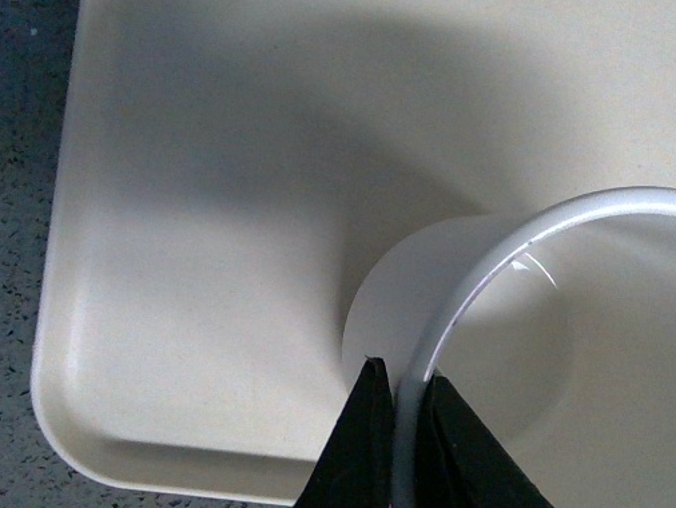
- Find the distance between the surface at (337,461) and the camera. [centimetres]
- roughly 7.2cm
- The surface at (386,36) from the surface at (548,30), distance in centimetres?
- roughly 5.8cm
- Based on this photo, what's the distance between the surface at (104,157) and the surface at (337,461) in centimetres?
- roughly 14.1cm
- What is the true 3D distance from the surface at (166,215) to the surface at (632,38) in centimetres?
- roughly 17.4cm
